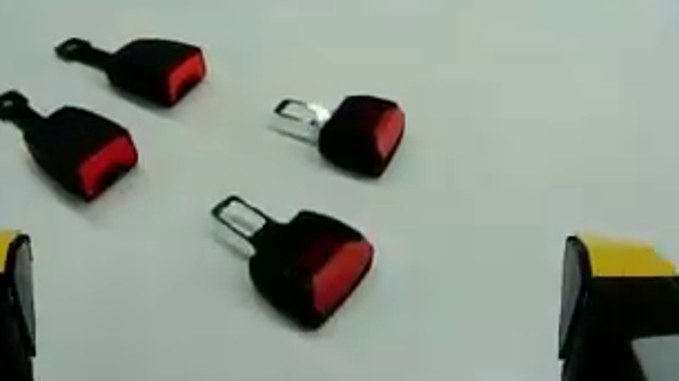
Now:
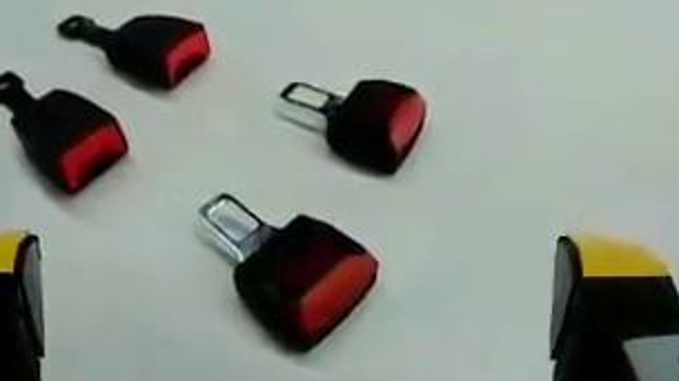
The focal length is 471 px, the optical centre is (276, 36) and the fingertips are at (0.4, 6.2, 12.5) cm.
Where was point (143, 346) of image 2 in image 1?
[165, 332]
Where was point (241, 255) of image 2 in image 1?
[253, 248]
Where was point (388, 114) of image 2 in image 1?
[373, 125]
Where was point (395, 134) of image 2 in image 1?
[380, 142]
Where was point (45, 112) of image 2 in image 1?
[55, 127]
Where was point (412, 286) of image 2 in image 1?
[404, 271]
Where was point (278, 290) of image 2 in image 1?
[295, 271]
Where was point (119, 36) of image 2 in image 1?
[118, 58]
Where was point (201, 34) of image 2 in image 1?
[198, 56]
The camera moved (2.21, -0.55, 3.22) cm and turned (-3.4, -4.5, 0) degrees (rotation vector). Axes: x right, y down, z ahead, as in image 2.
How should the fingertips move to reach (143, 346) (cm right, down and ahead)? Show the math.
In image 1: (165, 332)
Lens distortion: too large to triangulate
Estimated depth ≈ 17.6 cm
Right of the camera ≈ -6.1 cm
Down from the camera ≈ 14.3 cm
From the fingertips = (right, down, depth) − fingertips = (-6.1, 14.3, 17.6) − (0.4, 6.2, 12.5) = (-6.5, 8.1, 5.1) cm
Between the fingers? no
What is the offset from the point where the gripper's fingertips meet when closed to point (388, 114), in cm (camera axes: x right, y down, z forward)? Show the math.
In image 1: (373, 125)
Lens distortion: small
Without the rotation = (373, 125) rotated by (3.4, 4.5, 0) degrees = (411, 98)
Disparity in x = 411 − 388 = 23 px
Pixels from centre = 411 − 276 = 135 px
Depth = (focal length × move right − pixels from centre × move ahead) ÷ disparity = (471 × 2.21 − 135 × 3.22) ÷ 23 = (1040.91 − 434.7) ÷ 23 = 606.21 ÷ 23 = 26.4 cm
Right of the camera ≈ 6.4 cm
Down from the camera ≈ 4.5 cm
From the fingertips = (right, down, depth) − fingertips = (6.4, 4.5, 26.4) − (0.4, 6.2, 12.5) = (6.0, -1.7, 13.9) cm
Between the fingers? no
